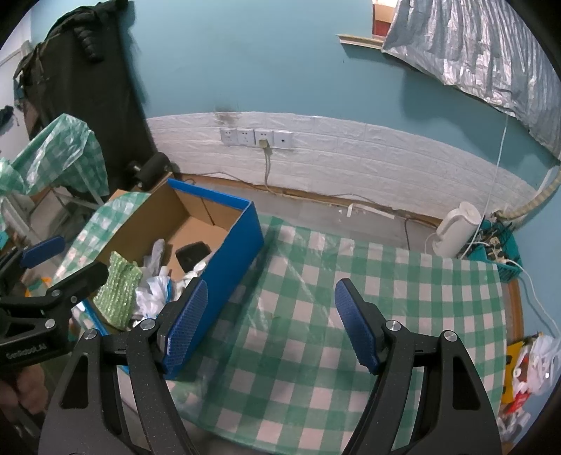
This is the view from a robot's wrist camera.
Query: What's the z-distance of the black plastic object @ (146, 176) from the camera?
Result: approximately 97.5 centimeters
